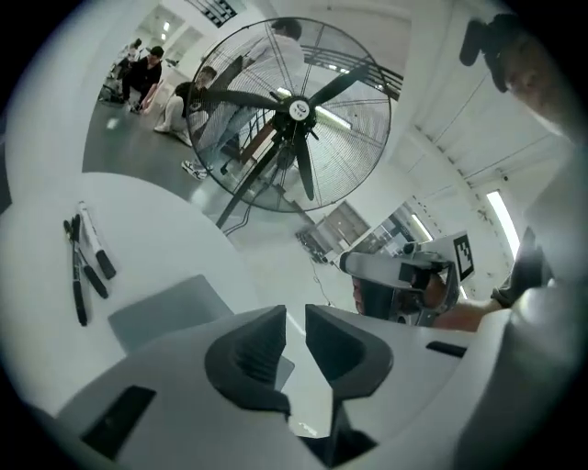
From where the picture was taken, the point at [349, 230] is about 2.87 m away.
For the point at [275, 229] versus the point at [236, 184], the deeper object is the point at [275, 229].
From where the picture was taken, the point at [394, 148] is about 2.00 m away.
